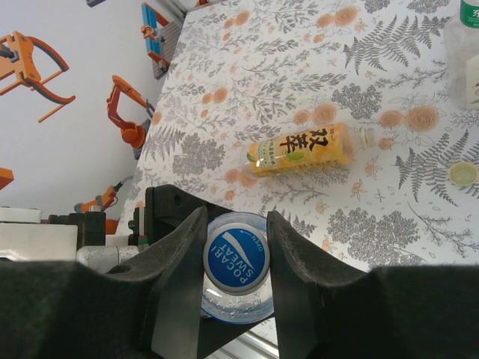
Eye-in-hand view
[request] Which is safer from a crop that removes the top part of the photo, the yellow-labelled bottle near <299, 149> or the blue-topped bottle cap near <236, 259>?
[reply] The blue-topped bottle cap
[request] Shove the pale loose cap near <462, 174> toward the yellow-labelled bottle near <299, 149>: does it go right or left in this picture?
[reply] Left
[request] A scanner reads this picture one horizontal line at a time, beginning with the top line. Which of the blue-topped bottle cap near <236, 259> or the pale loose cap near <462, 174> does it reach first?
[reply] The pale loose cap
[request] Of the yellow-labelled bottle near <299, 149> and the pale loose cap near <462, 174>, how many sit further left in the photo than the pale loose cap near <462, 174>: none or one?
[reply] One
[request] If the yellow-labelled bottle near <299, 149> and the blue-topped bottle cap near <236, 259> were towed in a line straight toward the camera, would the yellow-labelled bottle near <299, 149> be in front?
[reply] No
